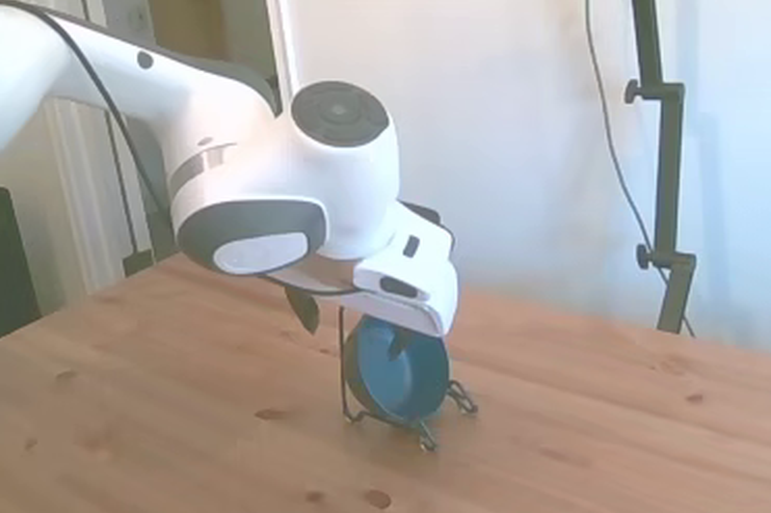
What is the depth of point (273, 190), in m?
0.576
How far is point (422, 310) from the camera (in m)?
0.702
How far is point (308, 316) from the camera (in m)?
0.813
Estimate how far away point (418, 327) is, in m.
0.725
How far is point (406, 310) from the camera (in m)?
0.713
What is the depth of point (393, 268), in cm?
65.9
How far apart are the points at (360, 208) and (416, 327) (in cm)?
17.9
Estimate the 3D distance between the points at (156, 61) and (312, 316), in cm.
32.6
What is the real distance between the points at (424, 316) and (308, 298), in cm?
12.9
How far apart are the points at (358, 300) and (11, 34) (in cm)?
38.7
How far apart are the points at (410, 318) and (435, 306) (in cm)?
5.0
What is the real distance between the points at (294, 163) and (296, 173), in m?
0.008
